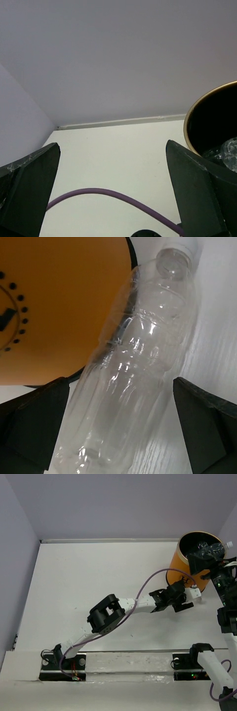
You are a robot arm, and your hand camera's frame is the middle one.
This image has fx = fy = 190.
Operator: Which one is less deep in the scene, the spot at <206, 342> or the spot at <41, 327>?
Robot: spot at <41, 327>
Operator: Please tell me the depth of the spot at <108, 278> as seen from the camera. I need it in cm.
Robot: 16
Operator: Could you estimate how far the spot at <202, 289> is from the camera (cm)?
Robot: 18
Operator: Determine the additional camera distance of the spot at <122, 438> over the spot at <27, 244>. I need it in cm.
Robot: 10
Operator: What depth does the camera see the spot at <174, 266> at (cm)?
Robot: 17
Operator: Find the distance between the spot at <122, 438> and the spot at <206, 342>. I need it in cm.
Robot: 12
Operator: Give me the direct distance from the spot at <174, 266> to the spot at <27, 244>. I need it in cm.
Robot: 13
